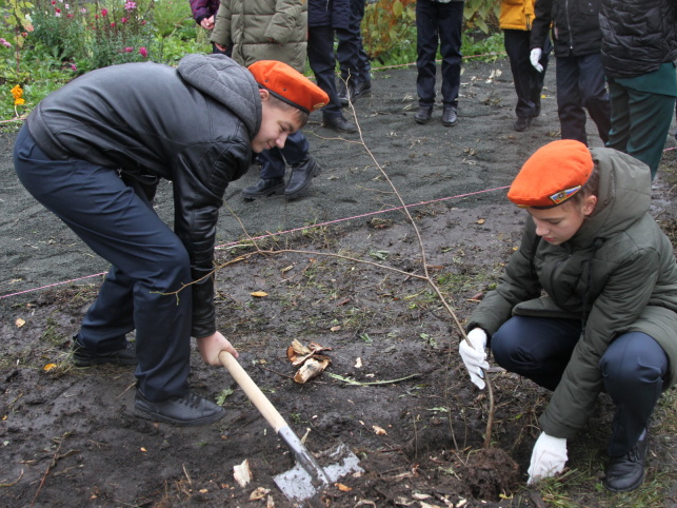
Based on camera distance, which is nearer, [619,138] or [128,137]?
[128,137]

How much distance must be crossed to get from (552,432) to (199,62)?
1.78 meters

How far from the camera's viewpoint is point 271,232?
14.7 feet

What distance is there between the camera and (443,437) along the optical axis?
2.78m

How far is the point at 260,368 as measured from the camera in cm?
318

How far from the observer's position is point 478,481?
243cm

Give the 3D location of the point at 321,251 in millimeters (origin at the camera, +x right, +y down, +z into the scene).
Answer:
(-99, -16, 4219)

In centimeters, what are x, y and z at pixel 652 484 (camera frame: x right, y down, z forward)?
(108, 80, 246)

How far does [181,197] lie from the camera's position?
2.51m

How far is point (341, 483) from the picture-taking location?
98.1 inches

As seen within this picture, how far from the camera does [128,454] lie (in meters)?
2.72

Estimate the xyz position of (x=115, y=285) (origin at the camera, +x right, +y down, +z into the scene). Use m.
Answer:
(-0.93, 0.13, 3.01)

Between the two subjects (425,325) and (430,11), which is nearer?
(425,325)

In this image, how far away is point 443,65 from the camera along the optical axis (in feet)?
20.6

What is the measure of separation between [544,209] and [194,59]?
1.35 m

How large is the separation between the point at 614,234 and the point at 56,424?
2201 mm

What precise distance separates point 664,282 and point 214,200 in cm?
157

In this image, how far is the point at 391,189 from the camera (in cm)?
502

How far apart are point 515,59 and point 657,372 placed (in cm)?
442

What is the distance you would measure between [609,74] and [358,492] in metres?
2.93

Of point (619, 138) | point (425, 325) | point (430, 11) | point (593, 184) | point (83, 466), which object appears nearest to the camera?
point (593, 184)

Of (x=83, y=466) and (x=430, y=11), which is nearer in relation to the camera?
(x=83, y=466)

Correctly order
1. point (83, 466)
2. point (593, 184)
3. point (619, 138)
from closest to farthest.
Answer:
1. point (593, 184)
2. point (83, 466)
3. point (619, 138)
